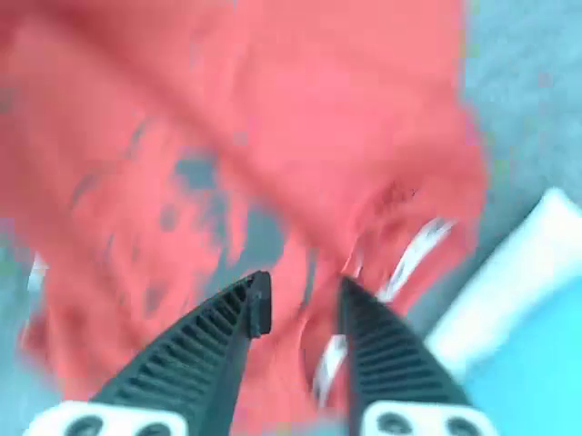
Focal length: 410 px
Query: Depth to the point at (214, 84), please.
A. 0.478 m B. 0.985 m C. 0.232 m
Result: C
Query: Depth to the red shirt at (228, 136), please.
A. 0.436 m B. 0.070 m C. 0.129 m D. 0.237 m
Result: D
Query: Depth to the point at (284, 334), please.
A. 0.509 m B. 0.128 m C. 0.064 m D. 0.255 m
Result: D
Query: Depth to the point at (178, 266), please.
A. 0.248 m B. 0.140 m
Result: A
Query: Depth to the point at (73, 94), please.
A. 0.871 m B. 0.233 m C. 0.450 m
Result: B
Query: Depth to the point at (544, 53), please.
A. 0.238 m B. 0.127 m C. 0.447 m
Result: A
